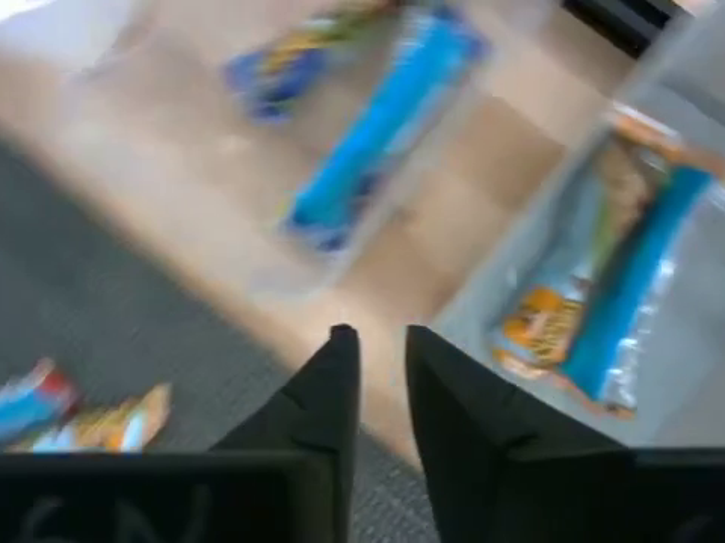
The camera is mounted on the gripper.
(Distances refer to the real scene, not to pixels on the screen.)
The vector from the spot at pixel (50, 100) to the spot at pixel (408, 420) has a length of 28 centimeters.
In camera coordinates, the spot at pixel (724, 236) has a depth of 24 centimeters.
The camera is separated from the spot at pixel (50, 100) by 28 centimeters.
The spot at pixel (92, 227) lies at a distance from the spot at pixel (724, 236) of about 33 centimeters.
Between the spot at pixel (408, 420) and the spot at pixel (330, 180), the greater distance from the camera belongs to the spot at pixel (408, 420).
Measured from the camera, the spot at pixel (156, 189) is 27 centimeters away.
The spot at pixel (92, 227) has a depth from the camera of 28 centimeters.
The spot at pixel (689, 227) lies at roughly 24 centimeters from the camera.
